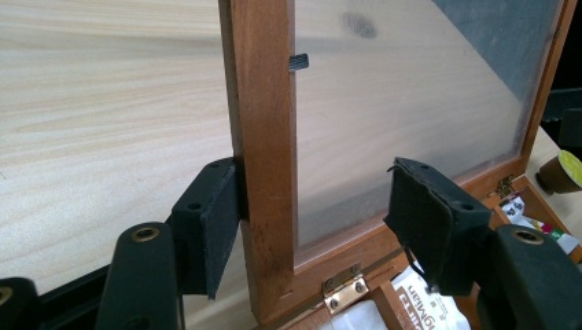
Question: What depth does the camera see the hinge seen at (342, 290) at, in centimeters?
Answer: roughly 13.8 cm

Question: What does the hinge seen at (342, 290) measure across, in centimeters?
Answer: roughly 1.4 cm

